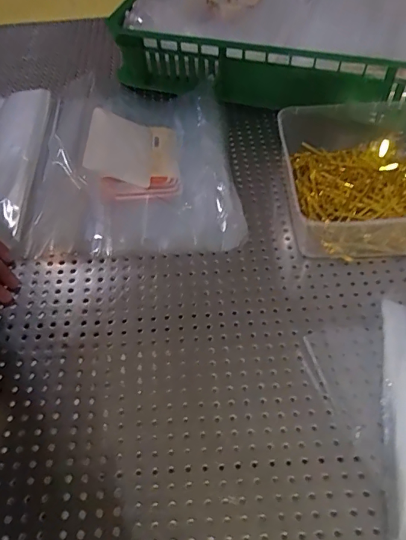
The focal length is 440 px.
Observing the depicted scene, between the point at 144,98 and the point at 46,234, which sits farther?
the point at 144,98

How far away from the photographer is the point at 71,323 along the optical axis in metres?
0.446

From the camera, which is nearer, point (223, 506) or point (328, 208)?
point (223, 506)

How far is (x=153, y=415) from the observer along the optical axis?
1.278 feet

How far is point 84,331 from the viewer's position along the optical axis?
0.440m

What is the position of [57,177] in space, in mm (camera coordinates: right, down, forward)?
(-186, -119, 557)

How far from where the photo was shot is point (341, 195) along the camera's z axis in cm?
51.9

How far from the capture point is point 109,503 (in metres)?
0.352

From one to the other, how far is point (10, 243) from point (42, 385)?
0.175m

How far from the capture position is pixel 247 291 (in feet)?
1.521

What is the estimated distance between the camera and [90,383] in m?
0.408

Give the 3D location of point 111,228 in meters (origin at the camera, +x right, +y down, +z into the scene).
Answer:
(-0.109, -0.050, 0.517)

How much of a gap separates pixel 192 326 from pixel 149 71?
0.460m

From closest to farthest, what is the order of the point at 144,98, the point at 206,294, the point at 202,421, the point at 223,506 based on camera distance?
1. the point at 223,506
2. the point at 202,421
3. the point at 206,294
4. the point at 144,98

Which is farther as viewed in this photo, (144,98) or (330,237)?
(144,98)

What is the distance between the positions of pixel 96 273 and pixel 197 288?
4.49 inches

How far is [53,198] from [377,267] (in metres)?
0.389

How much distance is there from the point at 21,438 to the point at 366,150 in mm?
512

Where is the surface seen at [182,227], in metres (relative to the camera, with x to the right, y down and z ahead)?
(-0.024, -0.050, 0.510)

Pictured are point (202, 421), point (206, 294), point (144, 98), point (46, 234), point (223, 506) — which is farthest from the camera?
point (144, 98)

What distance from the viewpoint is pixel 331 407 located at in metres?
0.395

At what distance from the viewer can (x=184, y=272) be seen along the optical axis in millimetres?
479

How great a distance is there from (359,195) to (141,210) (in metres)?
0.260
